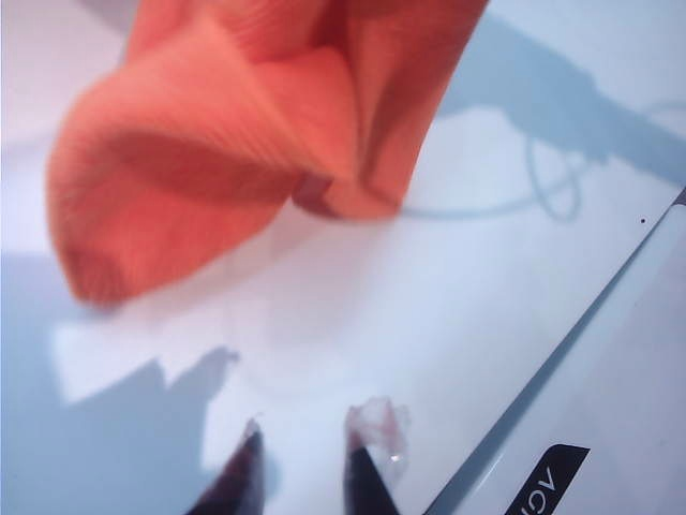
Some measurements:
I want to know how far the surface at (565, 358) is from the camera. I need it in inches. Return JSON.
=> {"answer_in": 12.7}
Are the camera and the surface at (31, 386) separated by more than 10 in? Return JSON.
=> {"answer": false}
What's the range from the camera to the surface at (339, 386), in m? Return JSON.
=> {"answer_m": 0.241}
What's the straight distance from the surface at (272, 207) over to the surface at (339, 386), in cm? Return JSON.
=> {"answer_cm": 9.4}
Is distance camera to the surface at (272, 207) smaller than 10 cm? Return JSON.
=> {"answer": false}
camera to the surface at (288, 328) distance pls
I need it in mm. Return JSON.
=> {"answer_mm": 235}
